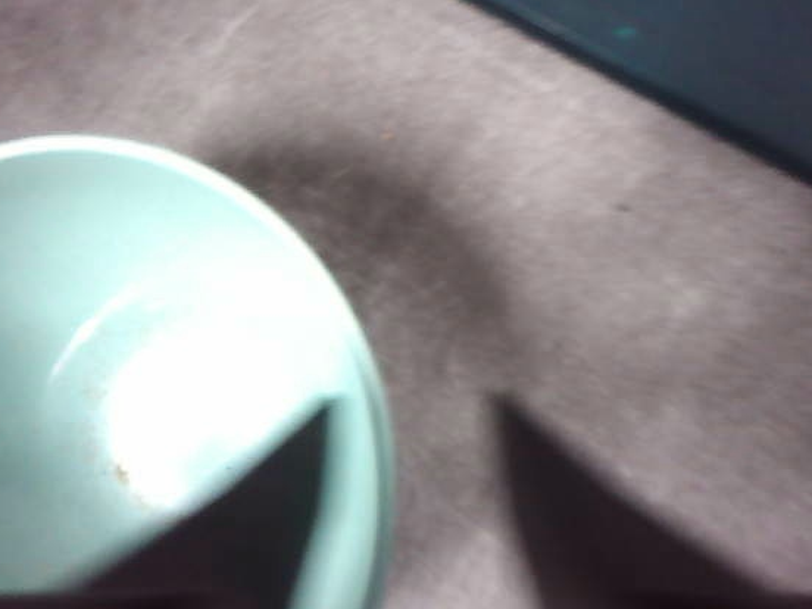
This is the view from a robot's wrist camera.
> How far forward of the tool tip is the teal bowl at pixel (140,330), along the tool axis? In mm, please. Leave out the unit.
39
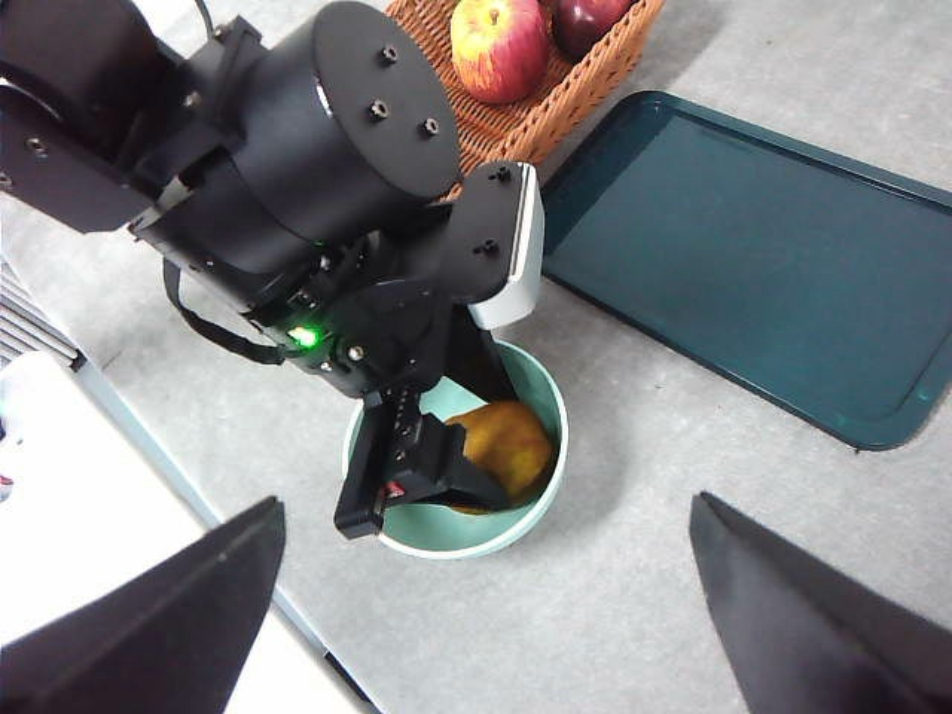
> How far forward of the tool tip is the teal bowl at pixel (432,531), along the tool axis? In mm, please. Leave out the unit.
190
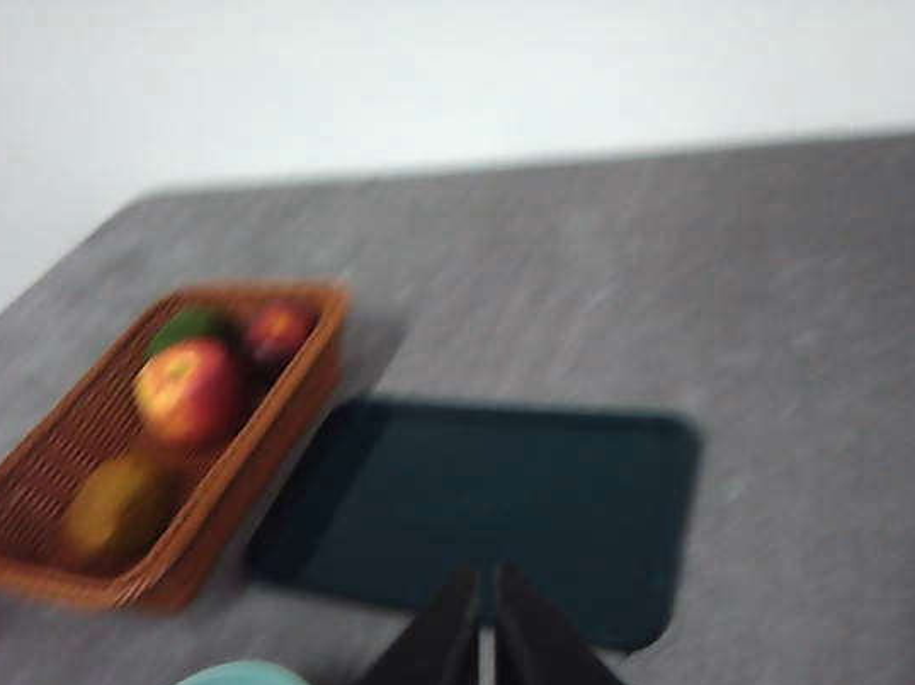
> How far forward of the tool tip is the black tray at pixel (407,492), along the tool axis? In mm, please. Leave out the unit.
338
